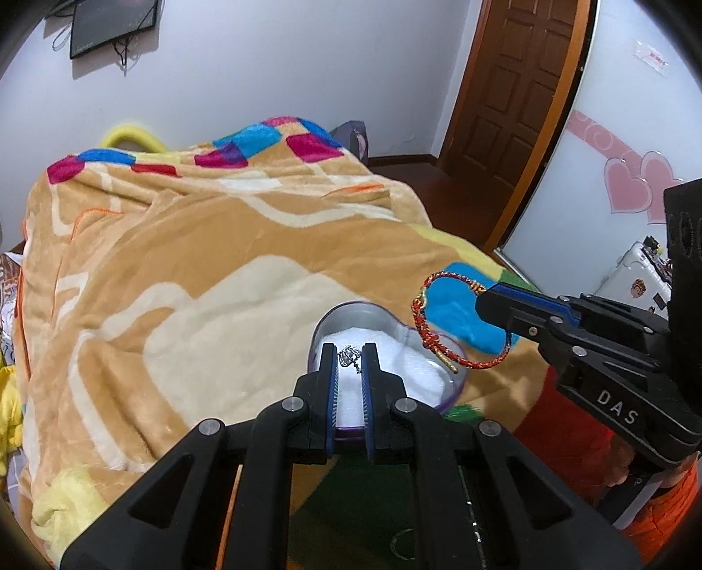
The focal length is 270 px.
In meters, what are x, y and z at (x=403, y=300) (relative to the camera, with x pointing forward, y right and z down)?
(0.234, 0.045, 0.013)

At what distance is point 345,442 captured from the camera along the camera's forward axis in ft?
0.412

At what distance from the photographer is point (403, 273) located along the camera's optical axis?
0.254 meters

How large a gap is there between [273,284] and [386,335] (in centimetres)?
10.5

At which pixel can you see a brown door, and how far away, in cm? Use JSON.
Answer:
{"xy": [515, 87], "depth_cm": 114.0}

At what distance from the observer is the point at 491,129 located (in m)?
1.444

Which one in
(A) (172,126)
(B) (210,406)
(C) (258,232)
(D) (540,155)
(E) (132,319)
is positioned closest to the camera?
(B) (210,406)

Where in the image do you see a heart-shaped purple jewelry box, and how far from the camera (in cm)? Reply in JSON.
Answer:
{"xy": [457, 379], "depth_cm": 14.8}

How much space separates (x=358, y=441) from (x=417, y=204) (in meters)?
0.457

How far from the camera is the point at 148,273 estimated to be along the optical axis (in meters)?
0.194

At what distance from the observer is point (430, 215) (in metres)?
1.482

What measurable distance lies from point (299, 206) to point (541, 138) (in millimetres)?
1017

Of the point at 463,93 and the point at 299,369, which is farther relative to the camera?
the point at 463,93

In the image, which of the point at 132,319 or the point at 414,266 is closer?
the point at 132,319

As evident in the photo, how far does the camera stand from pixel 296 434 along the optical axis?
71 millimetres

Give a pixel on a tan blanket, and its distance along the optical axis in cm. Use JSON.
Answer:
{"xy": [196, 264], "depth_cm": 21.1}

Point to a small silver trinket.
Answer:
(351, 356)

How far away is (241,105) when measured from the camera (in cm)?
100.3

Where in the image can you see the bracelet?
[428, 326]

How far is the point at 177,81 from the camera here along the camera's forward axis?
2.396ft

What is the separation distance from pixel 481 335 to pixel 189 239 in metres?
0.278

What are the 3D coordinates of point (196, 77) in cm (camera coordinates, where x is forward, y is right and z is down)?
(77.0, -66.5, -89.3)
